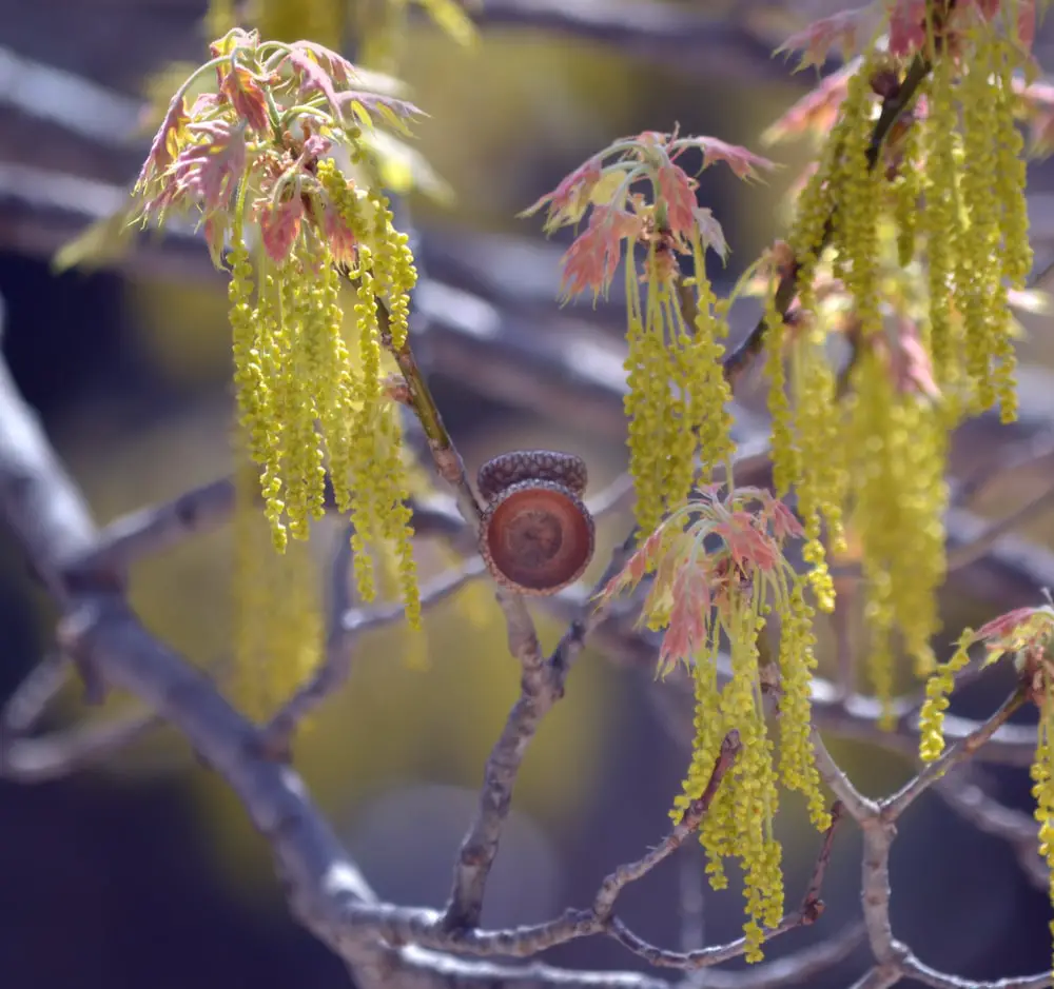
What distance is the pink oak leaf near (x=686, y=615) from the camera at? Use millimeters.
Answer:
254
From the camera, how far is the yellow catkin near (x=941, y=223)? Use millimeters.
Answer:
270
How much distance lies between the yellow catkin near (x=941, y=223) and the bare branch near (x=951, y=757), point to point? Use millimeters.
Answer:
77
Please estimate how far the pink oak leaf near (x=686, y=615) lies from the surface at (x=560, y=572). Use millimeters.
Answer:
29
